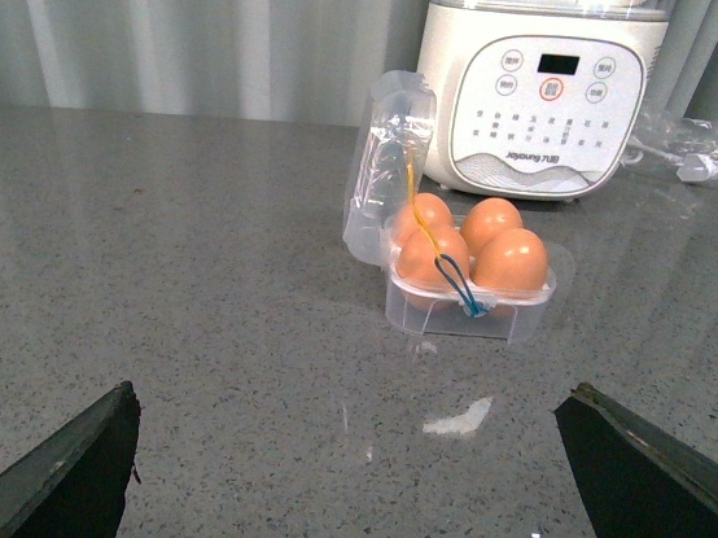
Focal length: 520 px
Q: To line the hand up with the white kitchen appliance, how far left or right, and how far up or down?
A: 188 mm right, then 22 mm up
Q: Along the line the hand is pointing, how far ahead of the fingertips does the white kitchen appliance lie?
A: 396 mm
